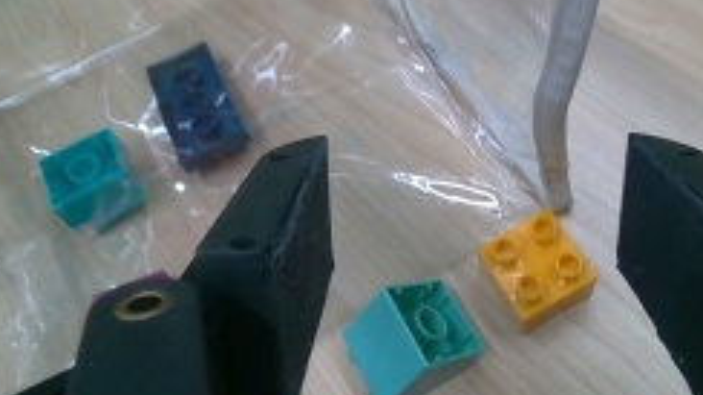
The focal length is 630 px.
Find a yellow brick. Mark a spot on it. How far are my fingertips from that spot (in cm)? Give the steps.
Where the fingertips would meet: at (474, 175), depth ≈ 11.2 cm
Yellow brick: at (537, 266), depth ≈ 22.2 cm
Forward = object depth - fingertip depth = 22.2 - 11.2 = 11.0 cm
Right of the fingertips ≈ 3.1 cm
Down from the fingertips ≈ 3.9 cm
Total distance = sqrt(forward^2 + right^2 + down^2) = sqrt(11.0^2 + 3.1^2 + 3.9^2) = 12.1 cm
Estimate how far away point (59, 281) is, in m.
0.26
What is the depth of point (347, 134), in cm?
28.5
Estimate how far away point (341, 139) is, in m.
0.28
